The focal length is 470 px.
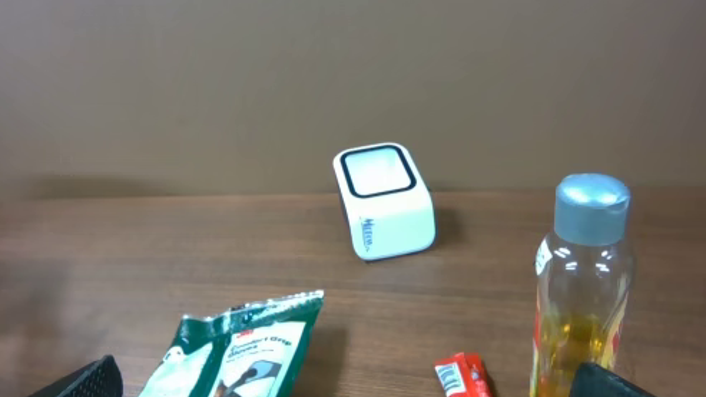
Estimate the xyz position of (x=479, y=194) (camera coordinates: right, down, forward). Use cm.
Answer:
(16.2, -0.5, 60.3)

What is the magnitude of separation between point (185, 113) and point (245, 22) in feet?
0.553

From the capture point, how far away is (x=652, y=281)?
400 millimetres

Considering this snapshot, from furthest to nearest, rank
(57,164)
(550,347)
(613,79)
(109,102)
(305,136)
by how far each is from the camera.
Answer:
(57,164) → (109,102) → (305,136) → (613,79) → (550,347)

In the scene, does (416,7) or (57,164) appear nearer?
(416,7)

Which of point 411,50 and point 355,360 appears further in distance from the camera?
point 411,50

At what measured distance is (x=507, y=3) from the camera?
0.520m

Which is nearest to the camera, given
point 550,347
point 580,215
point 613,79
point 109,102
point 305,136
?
point 580,215

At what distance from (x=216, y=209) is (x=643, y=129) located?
21.91 inches

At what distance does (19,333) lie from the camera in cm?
44.5

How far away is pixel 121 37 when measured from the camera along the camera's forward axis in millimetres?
647

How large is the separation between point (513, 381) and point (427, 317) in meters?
0.092

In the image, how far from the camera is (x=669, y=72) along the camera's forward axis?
0.513 meters

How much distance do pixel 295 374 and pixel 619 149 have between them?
46.8 centimetres

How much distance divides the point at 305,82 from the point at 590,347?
0.481 m

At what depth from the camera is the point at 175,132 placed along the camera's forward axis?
27.43 inches

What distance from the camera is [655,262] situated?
0.425 meters

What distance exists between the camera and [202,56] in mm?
632

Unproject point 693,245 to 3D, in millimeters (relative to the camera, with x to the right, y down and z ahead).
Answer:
(324, 45, 442)

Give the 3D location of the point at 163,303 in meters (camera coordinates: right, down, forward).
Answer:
(-0.192, 0.106, 0.464)

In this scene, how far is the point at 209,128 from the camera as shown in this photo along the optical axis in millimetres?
679

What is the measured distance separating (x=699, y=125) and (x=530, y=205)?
0.203 m

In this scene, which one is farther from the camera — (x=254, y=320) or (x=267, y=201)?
(x=267, y=201)
